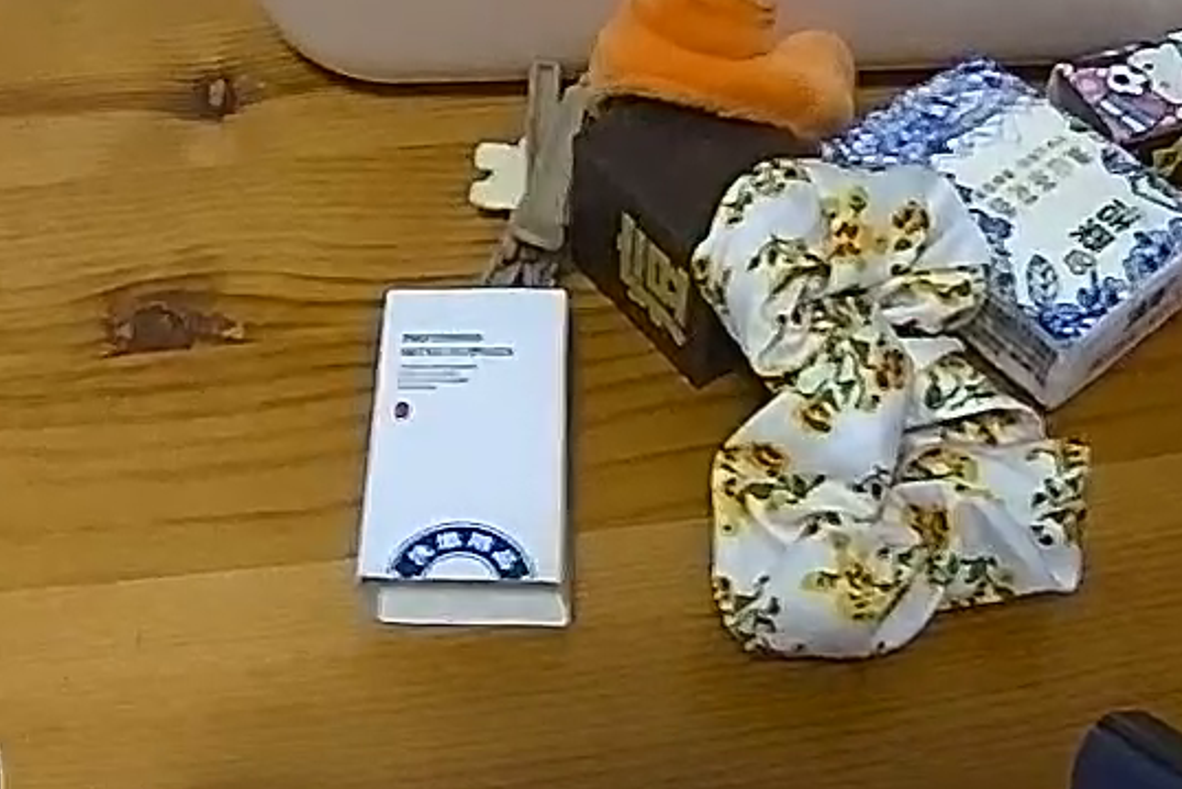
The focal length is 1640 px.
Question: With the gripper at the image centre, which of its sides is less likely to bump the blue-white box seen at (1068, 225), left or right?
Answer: Left

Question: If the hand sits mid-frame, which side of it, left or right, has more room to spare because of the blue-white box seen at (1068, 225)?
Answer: Left

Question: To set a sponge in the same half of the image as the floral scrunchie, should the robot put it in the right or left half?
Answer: Right

